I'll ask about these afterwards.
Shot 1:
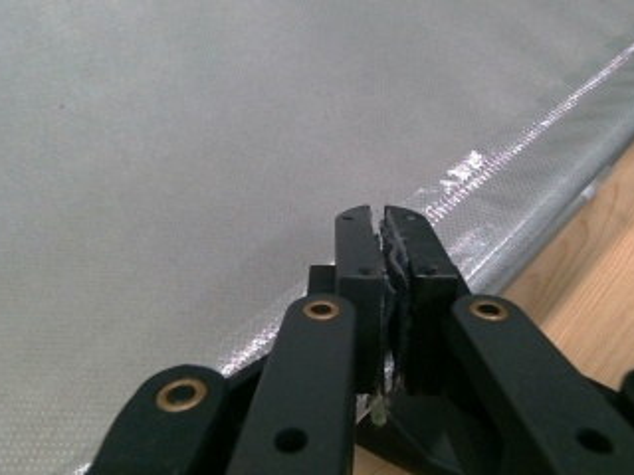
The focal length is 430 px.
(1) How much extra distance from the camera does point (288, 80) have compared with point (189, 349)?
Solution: 0.070 m
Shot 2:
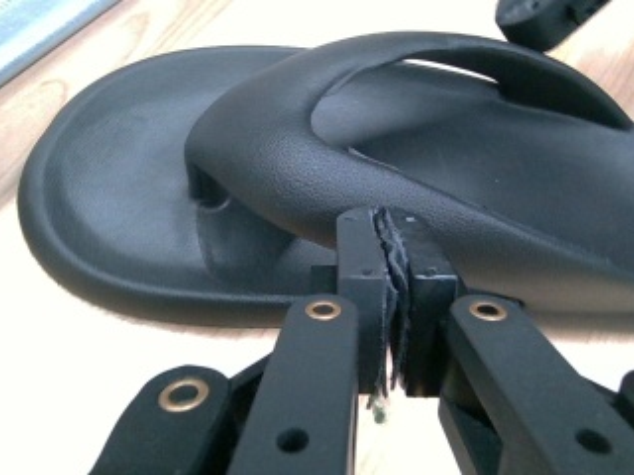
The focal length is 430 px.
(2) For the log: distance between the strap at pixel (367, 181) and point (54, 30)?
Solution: 0.163 m
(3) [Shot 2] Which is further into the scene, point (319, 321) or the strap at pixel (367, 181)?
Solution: The strap at pixel (367, 181)
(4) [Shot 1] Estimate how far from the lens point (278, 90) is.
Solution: 0.154 m
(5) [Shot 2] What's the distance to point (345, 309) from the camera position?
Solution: 0.073 m
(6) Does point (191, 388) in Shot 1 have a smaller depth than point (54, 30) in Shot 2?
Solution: Yes
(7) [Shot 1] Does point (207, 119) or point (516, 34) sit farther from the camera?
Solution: Point (516, 34)
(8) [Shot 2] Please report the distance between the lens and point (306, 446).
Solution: 0.050 m
